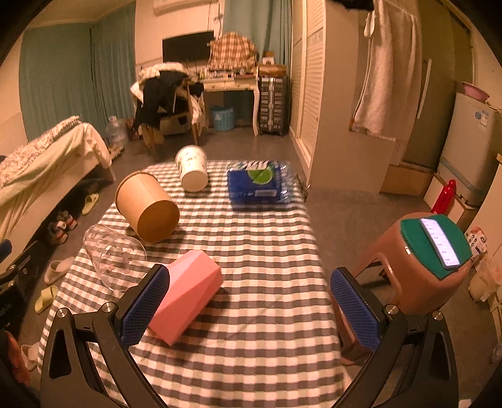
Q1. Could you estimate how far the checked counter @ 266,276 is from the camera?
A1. From where the picture was taken, the checked counter @ 266,276 is about 230 millimeters away.

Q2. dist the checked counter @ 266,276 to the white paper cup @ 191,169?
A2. The vector from the checked counter @ 266,276 to the white paper cup @ 191,169 has a length of 238 millimeters.

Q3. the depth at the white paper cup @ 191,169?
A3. The white paper cup @ 191,169 lies at roughly 348 millimeters from the camera.

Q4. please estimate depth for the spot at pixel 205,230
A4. From the lens, the spot at pixel 205,230 is about 297 millimeters away.

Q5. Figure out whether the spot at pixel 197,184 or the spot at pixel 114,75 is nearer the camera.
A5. In the comparison between the spot at pixel 114,75 and the spot at pixel 197,184, the closer to the camera is the spot at pixel 197,184.

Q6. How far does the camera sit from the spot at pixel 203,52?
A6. The distance from the camera to the spot at pixel 203,52 is 1860 millimeters.

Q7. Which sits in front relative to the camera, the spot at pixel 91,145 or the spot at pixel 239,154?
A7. Of the spot at pixel 91,145 and the spot at pixel 239,154, the lower depth value goes to the spot at pixel 91,145.

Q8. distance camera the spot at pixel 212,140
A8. The distance from the camera to the spot at pixel 212,140 is 2122 millimeters.

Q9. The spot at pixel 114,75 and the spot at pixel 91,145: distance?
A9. The Euclidean distance from the spot at pixel 114,75 to the spot at pixel 91,145 measures 2261 millimeters.

